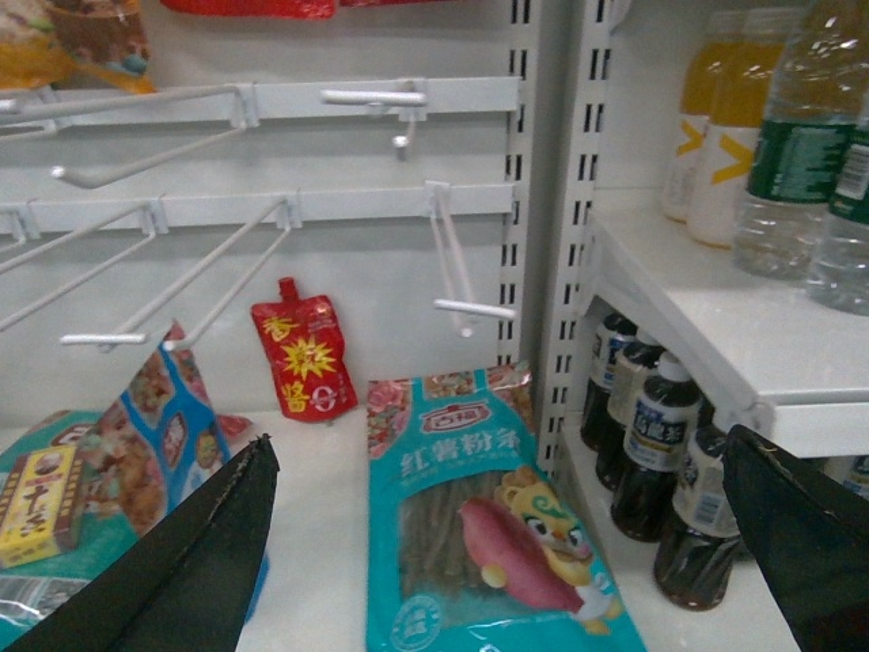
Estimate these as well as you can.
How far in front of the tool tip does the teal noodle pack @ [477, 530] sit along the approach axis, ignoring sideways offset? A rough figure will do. Around 9 in
